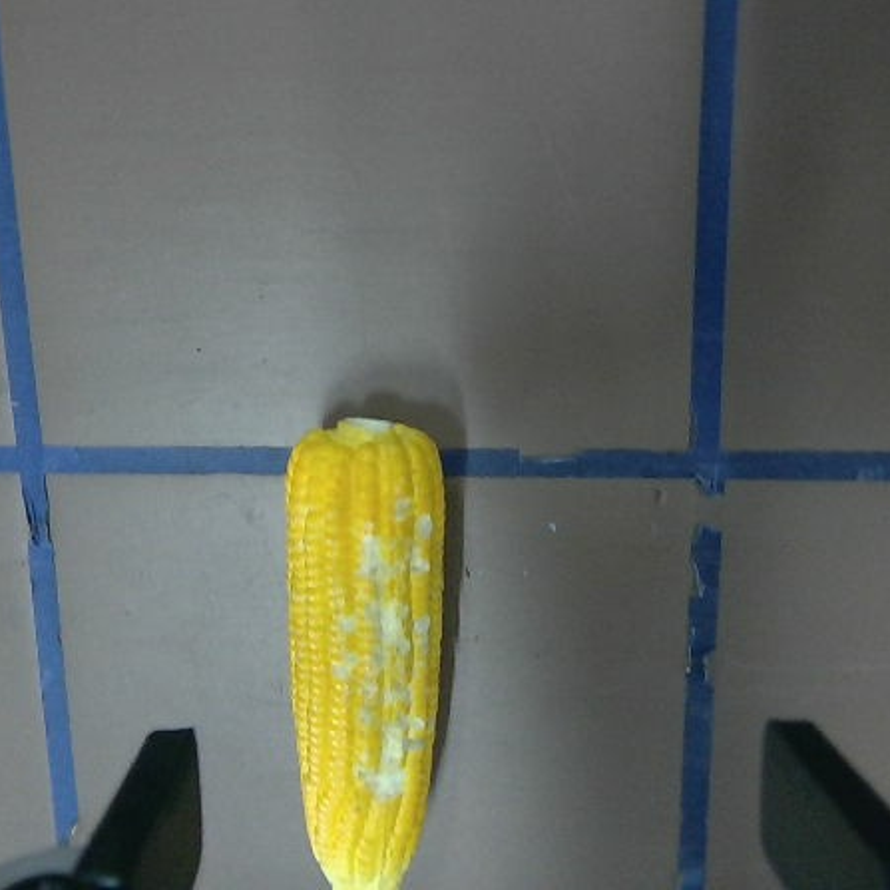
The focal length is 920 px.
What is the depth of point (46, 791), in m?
0.36
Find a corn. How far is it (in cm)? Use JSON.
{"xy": [363, 476], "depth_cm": 27.8}
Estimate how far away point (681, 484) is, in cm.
31.1
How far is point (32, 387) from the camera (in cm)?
32.9
